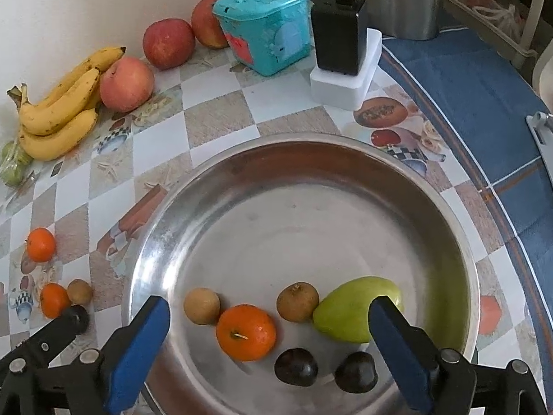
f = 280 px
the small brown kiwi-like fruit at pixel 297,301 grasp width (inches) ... 0.9
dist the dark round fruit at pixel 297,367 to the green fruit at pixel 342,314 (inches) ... 1.6
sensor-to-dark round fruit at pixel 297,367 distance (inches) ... 5.7
